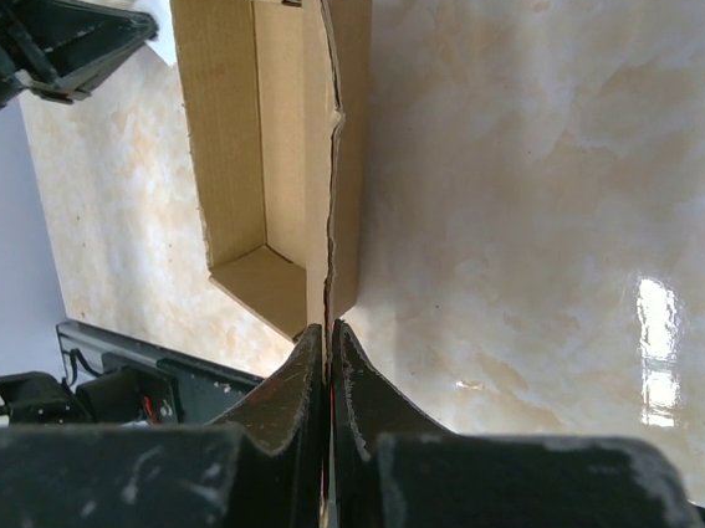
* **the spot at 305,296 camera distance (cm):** 31.0
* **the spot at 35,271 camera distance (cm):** 76.0
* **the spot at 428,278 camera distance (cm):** 27.0
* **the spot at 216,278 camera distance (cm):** 32.7
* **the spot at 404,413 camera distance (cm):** 8.1
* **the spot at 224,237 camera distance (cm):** 32.7
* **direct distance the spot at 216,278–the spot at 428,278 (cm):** 14.5
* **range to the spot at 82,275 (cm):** 66.0
